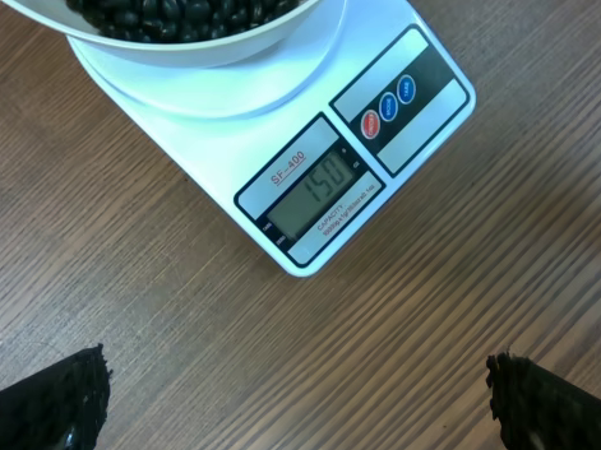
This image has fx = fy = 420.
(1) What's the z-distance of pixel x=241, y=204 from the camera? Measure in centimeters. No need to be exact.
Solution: 22 centimeters.
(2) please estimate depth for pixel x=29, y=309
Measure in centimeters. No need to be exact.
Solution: 23 centimeters.
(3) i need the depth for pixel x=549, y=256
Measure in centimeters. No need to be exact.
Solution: 27 centimeters.
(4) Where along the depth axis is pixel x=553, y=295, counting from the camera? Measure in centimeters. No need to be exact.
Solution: 27 centimeters.
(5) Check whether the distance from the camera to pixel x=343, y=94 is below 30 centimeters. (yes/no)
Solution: Yes.
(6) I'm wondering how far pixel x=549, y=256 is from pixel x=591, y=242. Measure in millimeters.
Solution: 32 millimeters.
